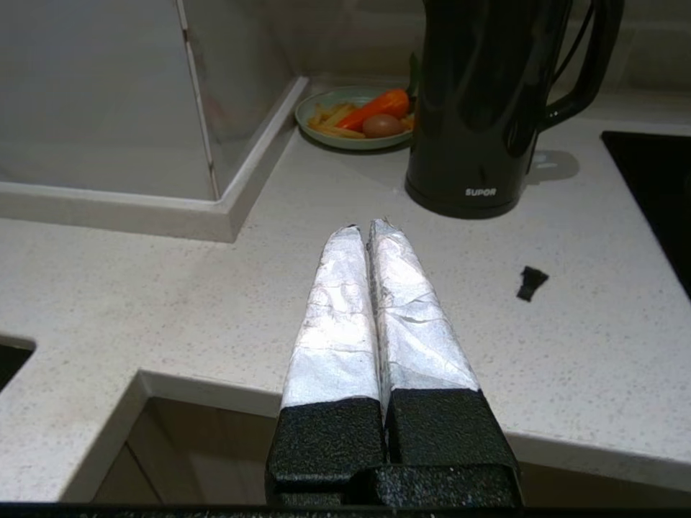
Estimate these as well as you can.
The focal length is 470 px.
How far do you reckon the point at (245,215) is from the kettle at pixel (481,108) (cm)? 27.7 centimeters.
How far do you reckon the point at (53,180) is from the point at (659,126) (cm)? 84.0 centimeters.
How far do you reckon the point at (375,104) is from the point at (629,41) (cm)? 38.3 centimeters.
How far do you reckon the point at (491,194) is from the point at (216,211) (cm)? 30.3 centimeters.
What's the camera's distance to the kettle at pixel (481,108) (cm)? 47.2 centimeters.
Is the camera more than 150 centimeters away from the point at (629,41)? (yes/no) No.
